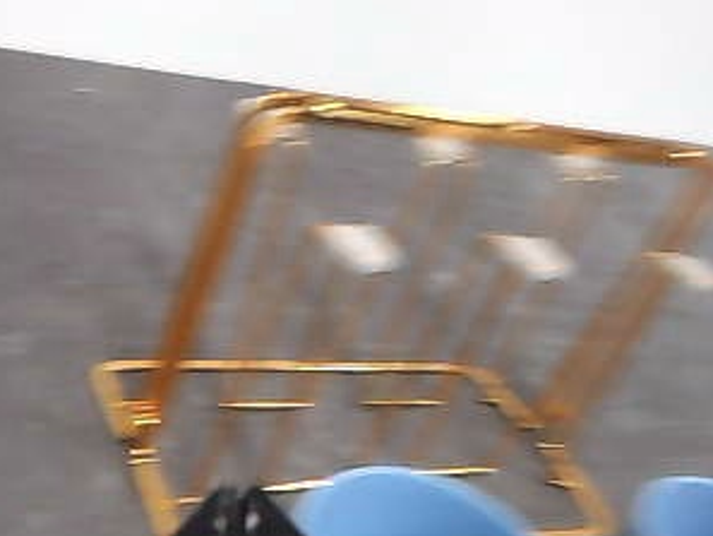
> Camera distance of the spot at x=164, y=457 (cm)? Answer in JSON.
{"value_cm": 46.4}
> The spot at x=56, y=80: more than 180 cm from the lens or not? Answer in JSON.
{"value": false}
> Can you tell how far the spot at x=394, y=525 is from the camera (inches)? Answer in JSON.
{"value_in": 13.5}
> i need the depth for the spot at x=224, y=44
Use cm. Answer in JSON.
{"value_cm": 84.6}
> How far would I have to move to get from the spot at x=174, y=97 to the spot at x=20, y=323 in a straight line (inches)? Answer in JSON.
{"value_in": 12.9}
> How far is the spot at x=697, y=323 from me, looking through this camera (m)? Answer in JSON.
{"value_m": 0.777}
